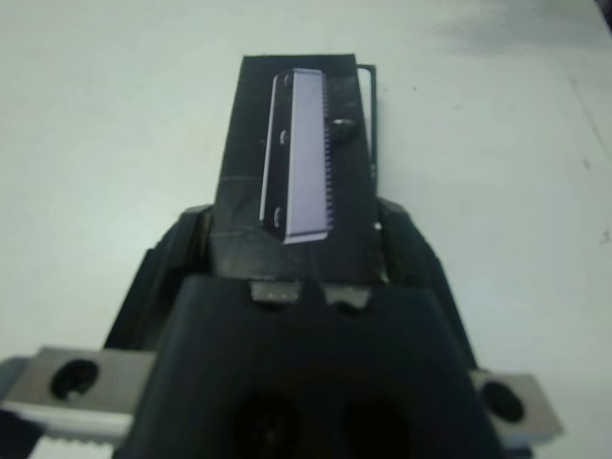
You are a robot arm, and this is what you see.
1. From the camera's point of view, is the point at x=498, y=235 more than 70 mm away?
Yes.
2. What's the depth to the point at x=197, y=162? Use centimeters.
17.9 cm.
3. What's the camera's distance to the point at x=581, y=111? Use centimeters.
18.3 cm.
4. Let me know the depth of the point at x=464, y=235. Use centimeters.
15.5 cm.
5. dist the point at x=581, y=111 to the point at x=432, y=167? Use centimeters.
11.9 cm.
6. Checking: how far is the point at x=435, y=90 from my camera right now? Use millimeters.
195 mm.
